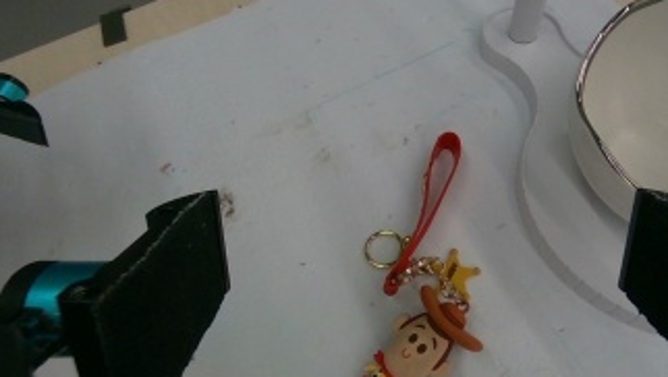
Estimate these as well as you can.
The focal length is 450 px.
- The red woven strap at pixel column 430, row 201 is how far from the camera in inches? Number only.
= 10.8
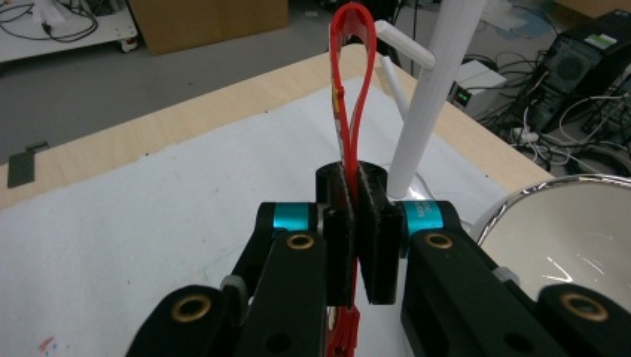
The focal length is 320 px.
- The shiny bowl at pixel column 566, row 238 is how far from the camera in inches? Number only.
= 7.7
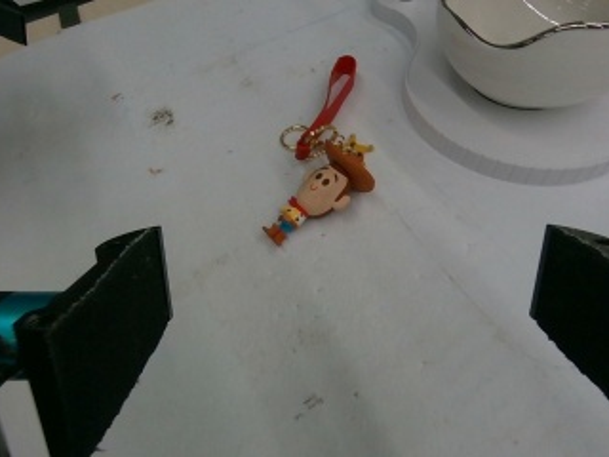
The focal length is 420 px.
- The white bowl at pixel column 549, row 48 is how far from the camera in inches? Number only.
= 8.5
